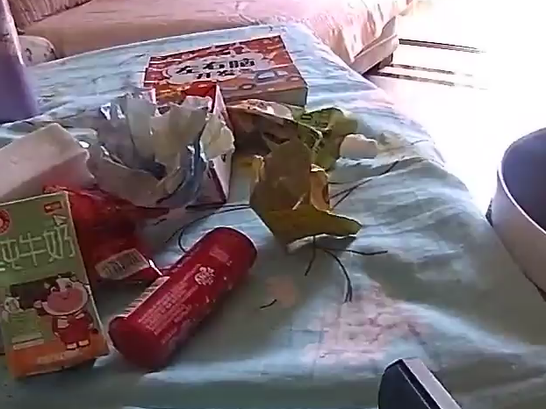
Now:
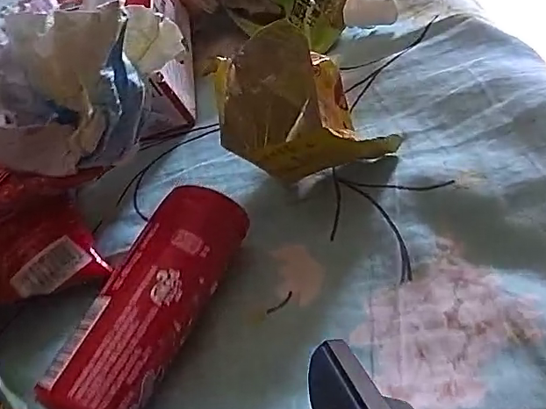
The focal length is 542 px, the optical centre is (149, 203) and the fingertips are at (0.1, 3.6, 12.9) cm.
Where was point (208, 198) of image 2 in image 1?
[235, 236]
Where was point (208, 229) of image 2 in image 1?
[232, 252]
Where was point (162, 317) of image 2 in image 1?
[200, 291]
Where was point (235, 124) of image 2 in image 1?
[258, 198]
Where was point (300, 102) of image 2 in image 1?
[300, 194]
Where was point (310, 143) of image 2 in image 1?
[305, 213]
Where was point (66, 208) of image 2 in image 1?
[133, 236]
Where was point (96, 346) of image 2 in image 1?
[158, 298]
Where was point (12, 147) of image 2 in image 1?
[119, 180]
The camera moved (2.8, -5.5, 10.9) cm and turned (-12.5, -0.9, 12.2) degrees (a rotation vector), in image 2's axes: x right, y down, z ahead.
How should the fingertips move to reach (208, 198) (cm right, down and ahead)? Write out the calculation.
Match in image 1: (235, 236)
Lens distortion: small
With the camera's turn undone = (235, 236) rotated by (12.5, 0.9, -12.2) degrees = (237, 97)
Shift in y = 97 − 198 = -101 px
Pixels from centre = 97 − 203 = -106 px
Depth = (focal length × move down − pixels from centre × move ahead) ÷ shift = (542 × (-5.5) − (-106) × 10.9) ÷ (-101) = (-2981 − (-1155.4)) ÷ (-101) = -1825.6 ÷ (-101) = 18.1 cm
Right of the camera = (x − centre x) × depth ÷ focal length = (208 − 149) × 18.1 ÷ 542 = 2.0 cm
Down from the camera = (y − centre y) × depth ÷ focal length = (198 − 203) × 18.1 ÷ 542 = -0.2 cm
Offset = (right, down, depth) − fingertips = (2.0, -0.2, 18.1) − (0.1, 3.6, 12.9) = (1.9, -3.8, 5.2) cm
Between the fingers? no
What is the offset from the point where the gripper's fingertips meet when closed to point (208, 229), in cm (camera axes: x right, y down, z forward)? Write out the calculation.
Match in image 1: (232, 252)
Lens distortion: small
With the camera's turn undone = (232, 252) rotated by (12.5, 0.9, -12.2) degrees = (237, 114)
Shift in y = 114 − 229 = -115 px
Pixels from centre = 114 − 203 = -89 px
Depth = (focal length × move down − pixels from centre × move ahead) ÷ shift = (542 × (-5.5) − (-89) × 10.9) ÷ (-115) = (-2981 − (-970.1)) ÷ (-115) = -2010.9 ÷ (-115) = 17.5 cm
Right of the camera = (x − centre x) × depth ÷ focal length = (208 − 149) × 17.5 ÷ 542 = 1.9 cm
Down from the camera = (y − centre y) × depth ÷ focal length = (229 − 203) × 17.5 ÷ 542 = 0.8 cm
Offset = (right, down, depth) − fingertips = (1.9, 0.8, 17.5) − (0.1, 3.6, 12.9) = (1.8, -2.8, 4.6) cm
Between the fingers? no
